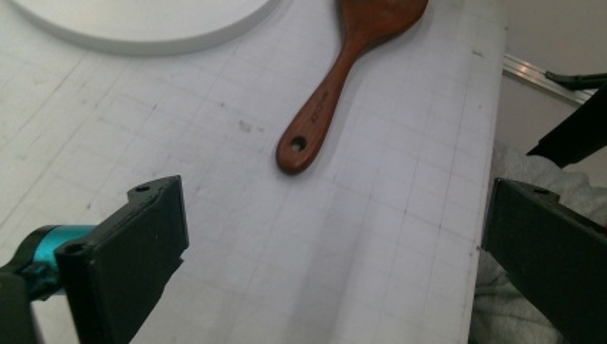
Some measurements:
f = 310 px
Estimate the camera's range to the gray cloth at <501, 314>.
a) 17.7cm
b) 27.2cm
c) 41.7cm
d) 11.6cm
b) 27.2cm

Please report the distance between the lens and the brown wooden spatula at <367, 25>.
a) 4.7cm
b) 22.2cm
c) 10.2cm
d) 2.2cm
b) 22.2cm

